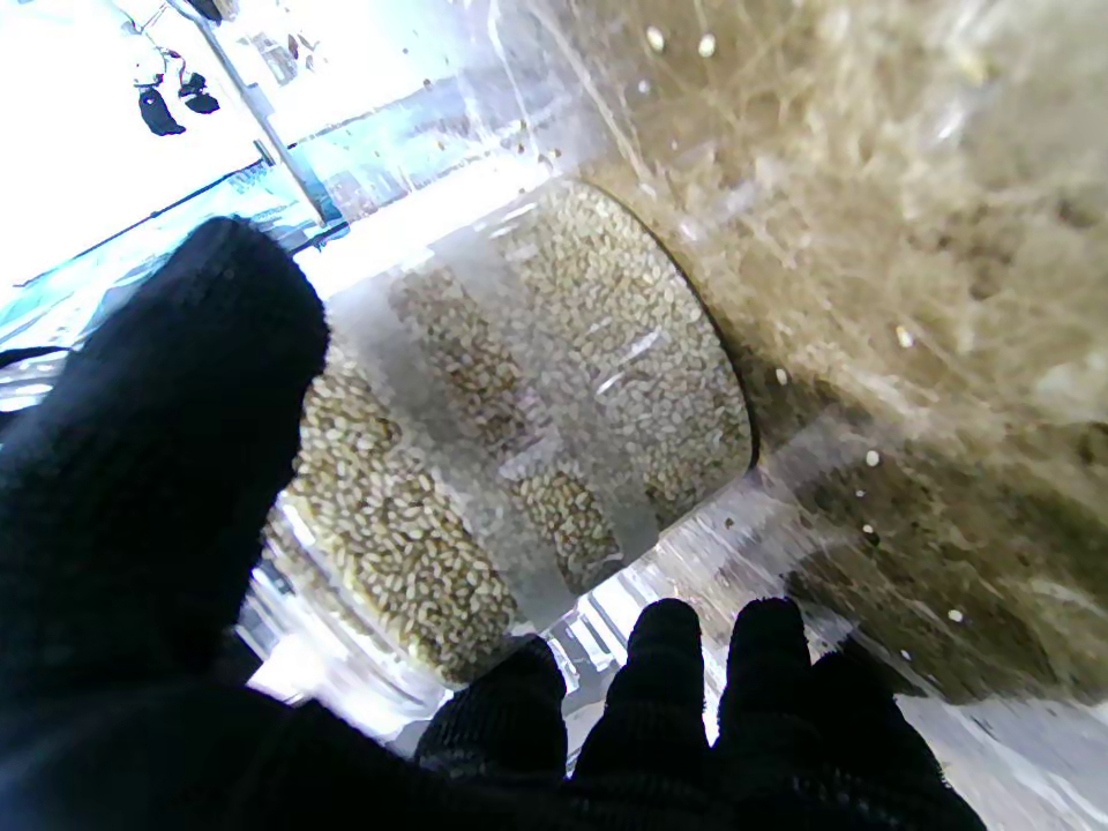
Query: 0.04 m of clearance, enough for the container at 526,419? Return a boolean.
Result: False
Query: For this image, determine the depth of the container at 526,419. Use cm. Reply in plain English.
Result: From where the picture was taken, the container at 526,419 is about 10.4 cm away.
